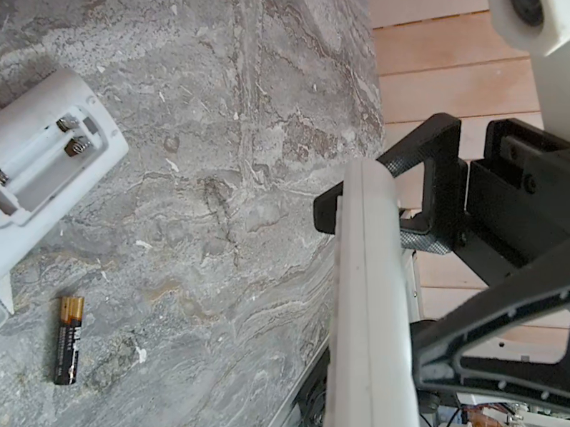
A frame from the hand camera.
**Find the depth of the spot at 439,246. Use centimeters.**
The spot at 439,246 sits about 23.9 centimeters away.

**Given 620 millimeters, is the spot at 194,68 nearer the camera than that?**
Yes.

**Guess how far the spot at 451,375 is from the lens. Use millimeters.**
Looks like 137 millimeters.

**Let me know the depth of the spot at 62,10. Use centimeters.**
That's 28.3 centimeters.

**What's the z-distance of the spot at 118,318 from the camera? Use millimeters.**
Roughly 311 millimeters from the viewpoint.

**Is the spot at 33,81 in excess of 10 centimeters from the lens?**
Yes.

